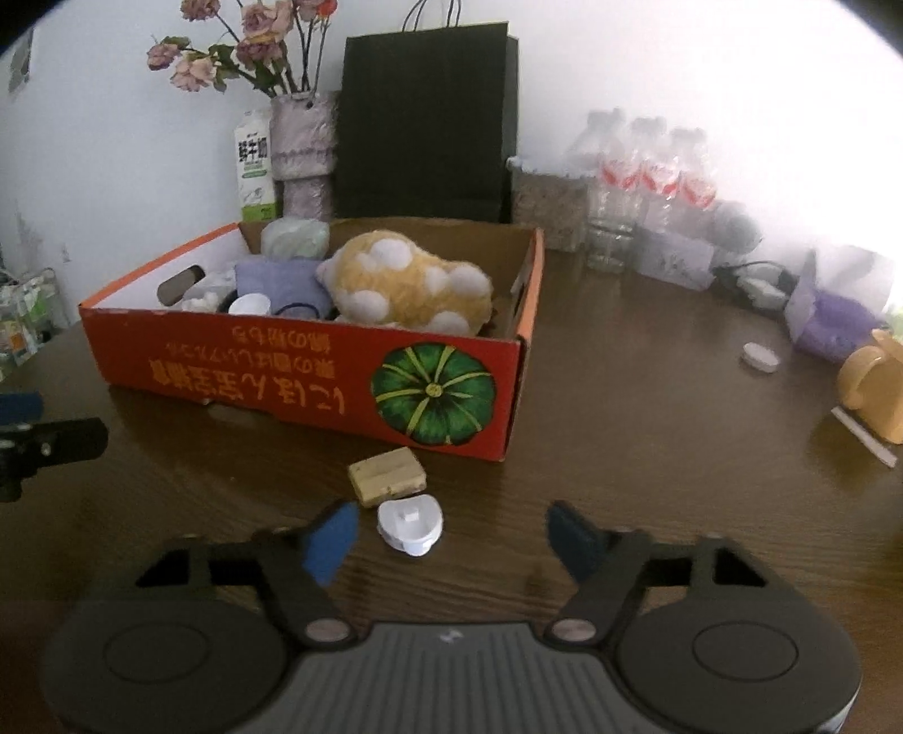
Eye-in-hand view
Q1. will need to grip the small white cap @ (409,526), how wide is it
Measure in mm.
A1. 27 millimeters

Q2. Can you tell how far the small white cap @ (409,526) is from the camera (mm)?
A2. 172 millimeters

